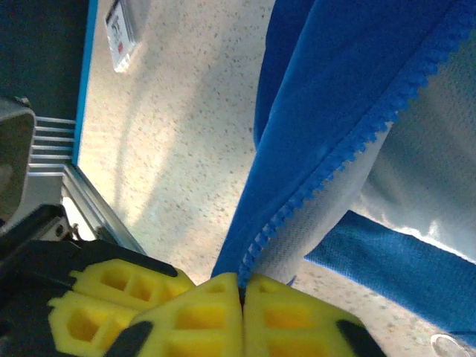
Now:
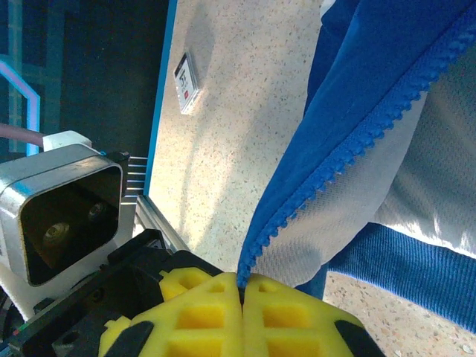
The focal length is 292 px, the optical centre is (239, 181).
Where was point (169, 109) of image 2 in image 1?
[99, 64]
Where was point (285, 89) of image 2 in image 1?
[238, 49]
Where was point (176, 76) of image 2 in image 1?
[108, 23]
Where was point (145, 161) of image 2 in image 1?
[73, 125]
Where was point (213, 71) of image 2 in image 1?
[152, 20]
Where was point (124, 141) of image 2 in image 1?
[45, 100]
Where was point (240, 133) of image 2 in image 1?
[185, 98]
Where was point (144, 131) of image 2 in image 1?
[70, 89]
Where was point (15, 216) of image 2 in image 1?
out of view
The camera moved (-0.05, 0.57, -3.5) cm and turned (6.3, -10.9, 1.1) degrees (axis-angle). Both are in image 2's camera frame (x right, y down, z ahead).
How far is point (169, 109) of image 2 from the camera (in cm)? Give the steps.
Match in image 1: (99, 64)
Lens distortion: small
Corrected for the turn = (99, 64) rotated by (-6.3, 10.9, -1.1) degrees = (164, 108)
Disparity in x = 164 - 169 = -5 px, too small to triangulate
Depth ~ 53.2 cm
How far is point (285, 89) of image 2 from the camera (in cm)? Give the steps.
Match in image 1: (238, 49)
Lens distortion: small
Corrected for the turn = (238, 49) rotated by (-6.3, 10.9, -1.1) degrees = (291, 84)
Disparity in x = 291 - 285 = 6 px, too small to triangulate
Depth ~ 28.0 cm
